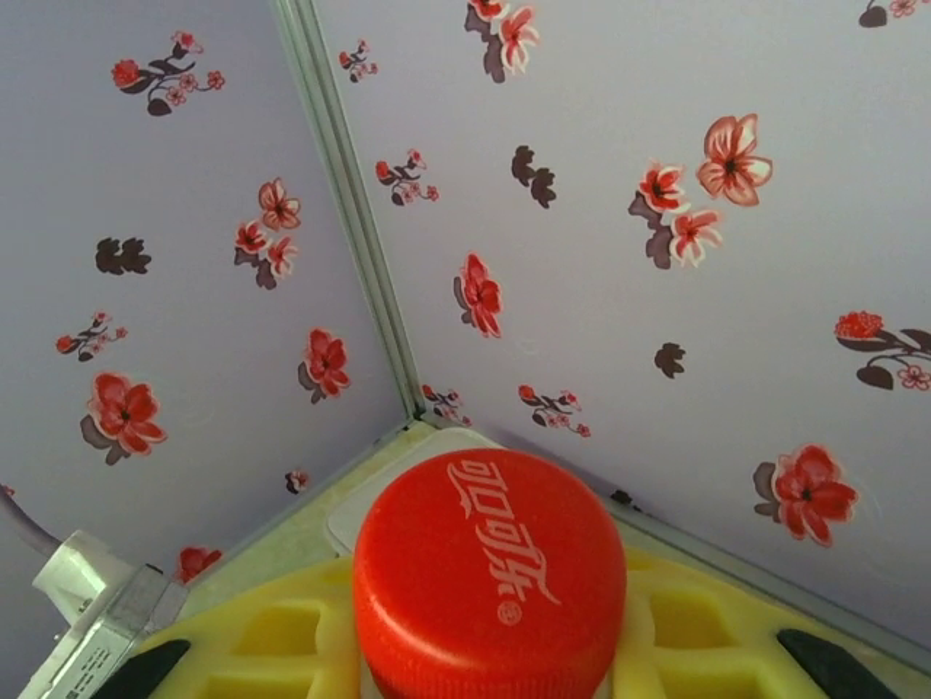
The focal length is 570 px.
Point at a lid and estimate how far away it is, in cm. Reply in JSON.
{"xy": [489, 575], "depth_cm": 6.2}
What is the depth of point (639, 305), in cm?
56.3
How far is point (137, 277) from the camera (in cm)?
65.7
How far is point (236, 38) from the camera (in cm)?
66.4
